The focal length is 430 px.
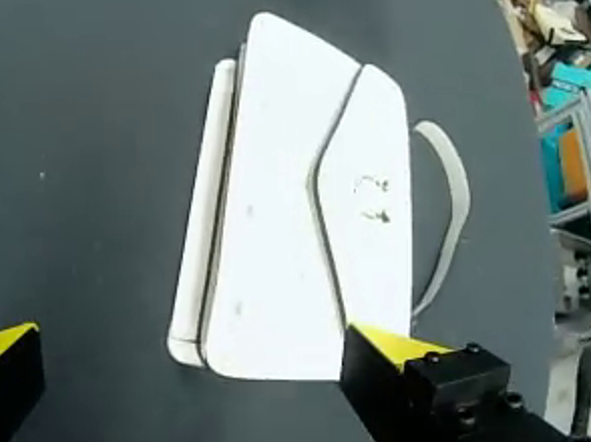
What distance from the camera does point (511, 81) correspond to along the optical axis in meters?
0.521

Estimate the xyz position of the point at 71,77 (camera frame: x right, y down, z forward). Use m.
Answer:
(-0.135, -0.088, 0.222)

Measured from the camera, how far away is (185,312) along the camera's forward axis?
0.226 metres

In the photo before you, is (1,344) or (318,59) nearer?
(1,344)

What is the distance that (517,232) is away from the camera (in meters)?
0.423

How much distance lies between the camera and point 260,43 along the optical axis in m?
0.227

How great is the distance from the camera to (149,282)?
0.724 ft

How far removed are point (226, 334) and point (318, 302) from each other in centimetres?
5.1

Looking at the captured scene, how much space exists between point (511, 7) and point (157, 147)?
3.152 m

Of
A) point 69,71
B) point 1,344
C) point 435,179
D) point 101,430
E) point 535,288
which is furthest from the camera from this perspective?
point 535,288

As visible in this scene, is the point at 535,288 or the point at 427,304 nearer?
the point at 427,304

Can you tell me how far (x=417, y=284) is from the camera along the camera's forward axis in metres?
0.323

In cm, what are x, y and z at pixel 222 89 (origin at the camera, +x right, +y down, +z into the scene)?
(-4.8, -8.9, 27.4)

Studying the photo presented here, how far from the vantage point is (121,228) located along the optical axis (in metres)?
0.219

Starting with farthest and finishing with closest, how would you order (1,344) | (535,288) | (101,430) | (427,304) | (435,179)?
1. (535,288)
2. (435,179)
3. (427,304)
4. (101,430)
5. (1,344)

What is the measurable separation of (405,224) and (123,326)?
0.570 ft

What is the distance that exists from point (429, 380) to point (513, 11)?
3.214 metres

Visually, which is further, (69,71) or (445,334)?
(445,334)

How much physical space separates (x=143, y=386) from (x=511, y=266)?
1.196 feet

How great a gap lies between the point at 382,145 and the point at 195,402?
0.188 m

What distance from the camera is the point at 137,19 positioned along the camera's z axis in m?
0.256

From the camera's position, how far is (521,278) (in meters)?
0.409

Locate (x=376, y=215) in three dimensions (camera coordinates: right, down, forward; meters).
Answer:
(0.048, -0.002, 0.245)
